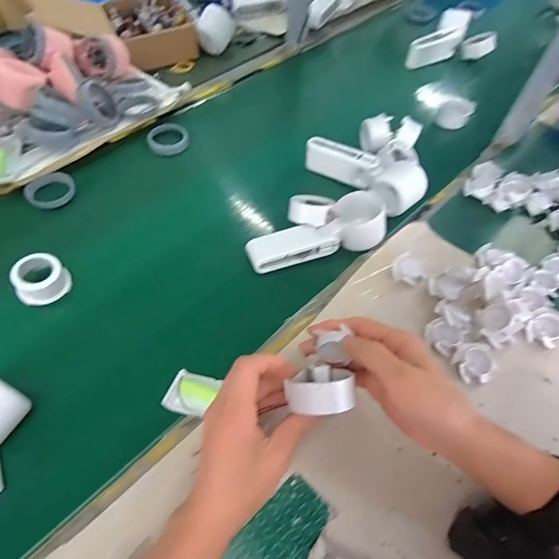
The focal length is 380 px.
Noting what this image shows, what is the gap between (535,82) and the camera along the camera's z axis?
0.537m

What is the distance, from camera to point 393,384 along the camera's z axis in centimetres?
26.7

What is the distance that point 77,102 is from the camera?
0.546 m

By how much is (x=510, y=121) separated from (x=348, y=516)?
58.2cm

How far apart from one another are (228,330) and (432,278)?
0.321 m

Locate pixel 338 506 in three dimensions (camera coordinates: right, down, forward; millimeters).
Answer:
(49, 189, 294)

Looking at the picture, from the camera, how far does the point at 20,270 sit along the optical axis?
1.274 feet

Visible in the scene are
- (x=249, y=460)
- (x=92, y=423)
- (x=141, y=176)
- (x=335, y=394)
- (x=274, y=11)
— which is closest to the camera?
(x=249, y=460)

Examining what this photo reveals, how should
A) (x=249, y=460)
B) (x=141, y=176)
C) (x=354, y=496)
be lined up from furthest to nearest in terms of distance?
1. (x=141, y=176)
2. (x=354, y=496)
3. (x=249, y=460)

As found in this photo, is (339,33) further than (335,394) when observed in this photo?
Yes

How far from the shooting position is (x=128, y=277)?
558 millimetres

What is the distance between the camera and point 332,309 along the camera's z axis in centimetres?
40.9

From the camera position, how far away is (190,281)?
23.93 inches

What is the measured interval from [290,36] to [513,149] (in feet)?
1.474

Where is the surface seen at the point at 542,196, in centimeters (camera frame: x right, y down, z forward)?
(35.0, -10.5, 53.8)

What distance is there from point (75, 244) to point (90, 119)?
18.4cm

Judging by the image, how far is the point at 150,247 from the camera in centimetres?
58.7

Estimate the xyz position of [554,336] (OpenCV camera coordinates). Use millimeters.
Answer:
(285, 63, 402)

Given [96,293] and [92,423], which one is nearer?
[92,423]

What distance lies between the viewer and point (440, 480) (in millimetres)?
316

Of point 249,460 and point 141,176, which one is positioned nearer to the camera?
point 249,460

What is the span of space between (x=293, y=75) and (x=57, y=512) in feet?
2.835

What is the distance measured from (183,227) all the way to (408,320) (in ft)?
1.262
